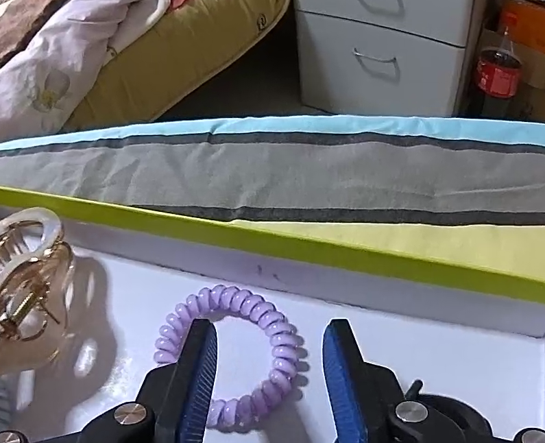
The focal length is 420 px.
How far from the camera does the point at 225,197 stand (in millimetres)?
200

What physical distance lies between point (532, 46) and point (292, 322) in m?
0.96

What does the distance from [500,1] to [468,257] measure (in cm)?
95.3

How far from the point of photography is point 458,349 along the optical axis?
141 mm

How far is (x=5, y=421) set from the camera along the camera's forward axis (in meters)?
0.13

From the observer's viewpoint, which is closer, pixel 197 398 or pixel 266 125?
pixel 197 398

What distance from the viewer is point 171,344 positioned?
0.482ft

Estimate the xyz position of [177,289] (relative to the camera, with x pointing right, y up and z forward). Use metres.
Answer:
(-0.038, -0.028, 0.167)

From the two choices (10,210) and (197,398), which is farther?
(10,210)

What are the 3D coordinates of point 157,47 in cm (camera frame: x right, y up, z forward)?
(-19.4, 29.5, 65.4)

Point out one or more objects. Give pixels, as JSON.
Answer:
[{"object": "purple coil tie", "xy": [232, 361]}]

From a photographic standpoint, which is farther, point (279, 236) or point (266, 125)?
point (266, 125)

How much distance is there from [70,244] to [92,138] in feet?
0.27

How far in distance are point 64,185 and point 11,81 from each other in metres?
0.35

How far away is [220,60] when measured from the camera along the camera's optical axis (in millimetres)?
773

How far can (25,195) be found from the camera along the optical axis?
173mm

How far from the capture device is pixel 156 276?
172 millimetres

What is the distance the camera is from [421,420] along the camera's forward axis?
7.3cm
